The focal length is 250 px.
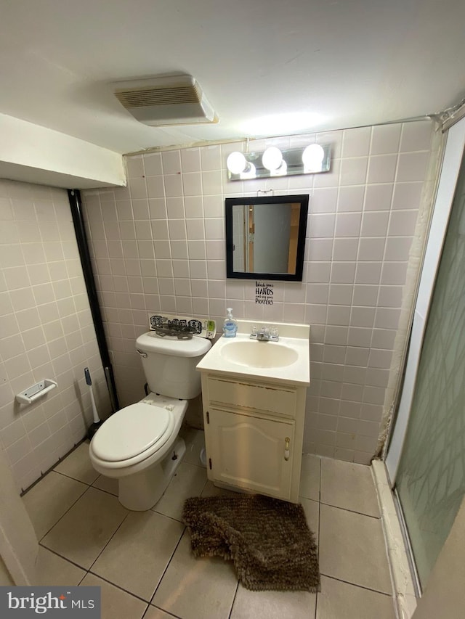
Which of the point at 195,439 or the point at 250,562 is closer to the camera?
the point at 250,562

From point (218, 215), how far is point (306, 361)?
2.76 ft

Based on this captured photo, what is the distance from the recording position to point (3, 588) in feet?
2.51

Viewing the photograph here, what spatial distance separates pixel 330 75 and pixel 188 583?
1.84 meters

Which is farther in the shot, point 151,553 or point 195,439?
point 195,439

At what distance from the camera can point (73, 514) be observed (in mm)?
1269

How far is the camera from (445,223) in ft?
3.10

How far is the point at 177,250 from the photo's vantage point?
141 cm

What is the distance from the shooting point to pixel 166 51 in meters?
0.60

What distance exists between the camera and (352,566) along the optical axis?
106 centimetres

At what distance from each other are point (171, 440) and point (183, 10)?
145 cm

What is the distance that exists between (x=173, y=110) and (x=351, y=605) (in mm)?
1887

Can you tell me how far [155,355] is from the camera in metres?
1.43

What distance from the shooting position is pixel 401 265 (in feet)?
3.72

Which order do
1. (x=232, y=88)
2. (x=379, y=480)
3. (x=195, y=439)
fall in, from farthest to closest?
(x=195, y=439) → (x=379, y=480) → (x=232, y=88)

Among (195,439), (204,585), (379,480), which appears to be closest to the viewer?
(204,585)

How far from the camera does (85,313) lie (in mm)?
1612

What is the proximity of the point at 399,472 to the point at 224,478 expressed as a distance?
89 centimetres

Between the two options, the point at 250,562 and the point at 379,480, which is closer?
the point at 250,562

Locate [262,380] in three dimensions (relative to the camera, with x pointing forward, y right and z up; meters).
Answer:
(1.05, 0.13, -0.30)

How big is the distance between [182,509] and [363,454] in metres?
1.05

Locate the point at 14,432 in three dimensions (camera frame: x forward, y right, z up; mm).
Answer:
(1276, -1110, -624)

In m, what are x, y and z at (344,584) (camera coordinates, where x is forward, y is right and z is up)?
(1.01, 0.45, -1.11)
